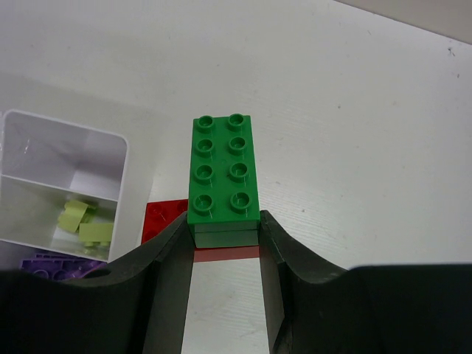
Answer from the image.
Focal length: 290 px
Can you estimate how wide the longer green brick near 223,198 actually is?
31 mm
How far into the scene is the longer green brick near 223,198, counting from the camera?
132 mm
